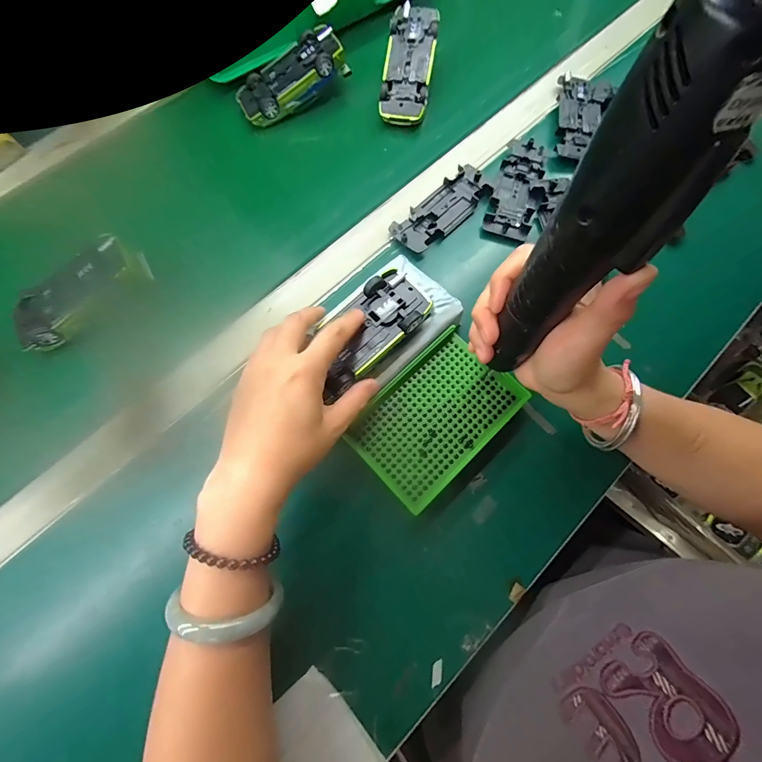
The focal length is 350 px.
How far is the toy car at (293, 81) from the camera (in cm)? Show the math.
Endpoints: (244, 114), (341, 42)
Actual size ≈ 14.2 cm
Size in the image = sqrt((341 - 244)^2 + (114 - 42)^2) = 121 px
Depth = focal length * actual size / size in the image = 350 * 14.2 / 121 = 41.1 cm
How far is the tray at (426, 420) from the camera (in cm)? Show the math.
Endpoints: (391, 491), (509, 373)
Actual size ≈ 14.3 cm
Size in the image = sqrt((509 - 391)^2 + (491 - 373)^2) = 167 px
Depth = focal length * actual size / size in the image = 350 * 14.3 / 167 = 30.0 cm
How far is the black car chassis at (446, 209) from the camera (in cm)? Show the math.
Endpoints: (399, 243), (481, 172)
Actual size ≈ 11.5 cm
Size in the image = sqrt((481 - 399)^2 + (243 - 172)^2) = 108 px
Depth = focal length * actual size / size in the image = 350 * 11.5 / 108 = 37.3 cm
